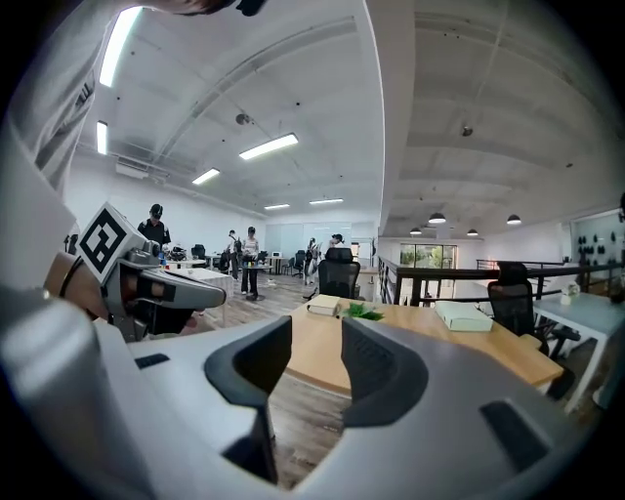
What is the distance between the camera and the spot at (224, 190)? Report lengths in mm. Around 4924 mm.
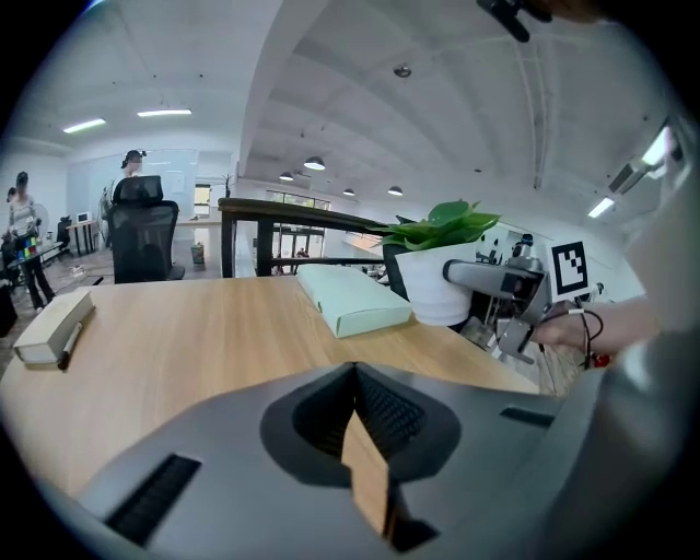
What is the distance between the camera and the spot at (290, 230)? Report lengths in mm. Around 7408 mm.
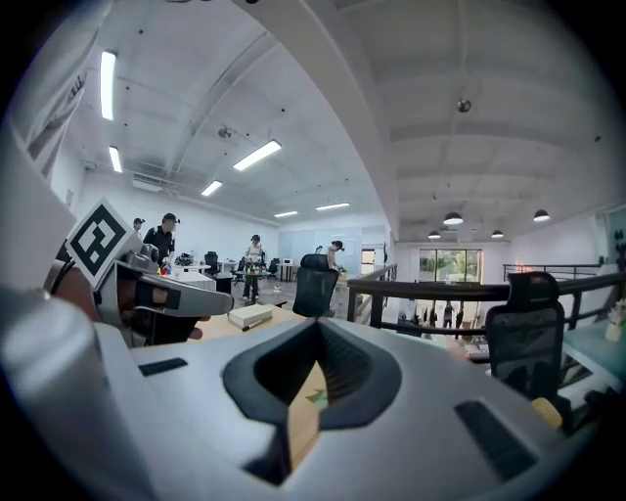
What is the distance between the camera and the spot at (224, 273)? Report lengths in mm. Around 4997 mm.
